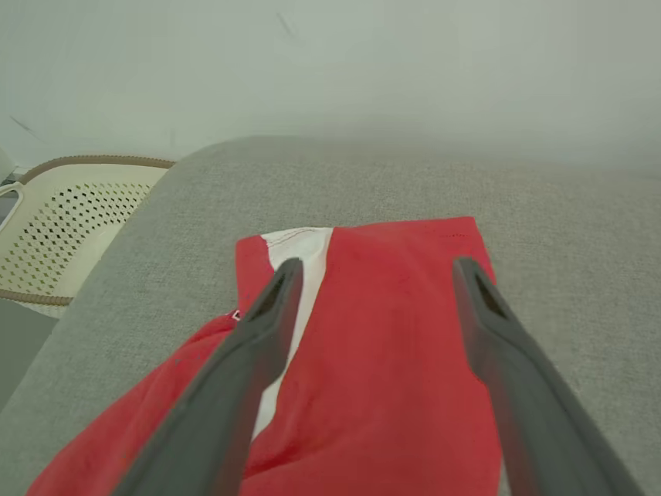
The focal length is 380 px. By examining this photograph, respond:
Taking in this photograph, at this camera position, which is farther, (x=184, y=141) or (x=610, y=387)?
(x=184, y=141)

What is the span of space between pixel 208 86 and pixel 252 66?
6.5 centimetres

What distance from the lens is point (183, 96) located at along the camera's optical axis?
433 mm

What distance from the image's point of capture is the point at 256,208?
0.849 ft

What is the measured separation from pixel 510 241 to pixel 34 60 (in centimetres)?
54.9

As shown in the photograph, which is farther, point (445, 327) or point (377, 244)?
point (377, 244)

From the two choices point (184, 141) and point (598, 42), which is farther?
point (184, 141)

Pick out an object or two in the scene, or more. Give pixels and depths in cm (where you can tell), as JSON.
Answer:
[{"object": "cream perforated laundry basket", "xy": [49, 226], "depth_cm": 61.1}, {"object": "white panel", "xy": [305, 263]}]

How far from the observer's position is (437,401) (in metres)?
0.16

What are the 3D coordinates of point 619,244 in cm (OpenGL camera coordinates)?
(17.9, 0.2, -21.4)

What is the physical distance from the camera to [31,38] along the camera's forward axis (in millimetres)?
420

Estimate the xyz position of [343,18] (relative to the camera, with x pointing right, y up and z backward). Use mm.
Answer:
(10, 201, -319)

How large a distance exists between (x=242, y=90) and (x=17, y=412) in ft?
1.09

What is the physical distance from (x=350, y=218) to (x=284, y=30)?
0.22m

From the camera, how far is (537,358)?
6.8 centimetres

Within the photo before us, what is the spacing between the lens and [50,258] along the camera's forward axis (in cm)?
62.4

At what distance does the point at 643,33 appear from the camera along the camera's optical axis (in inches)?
10.19

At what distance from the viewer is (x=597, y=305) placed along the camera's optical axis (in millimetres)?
188
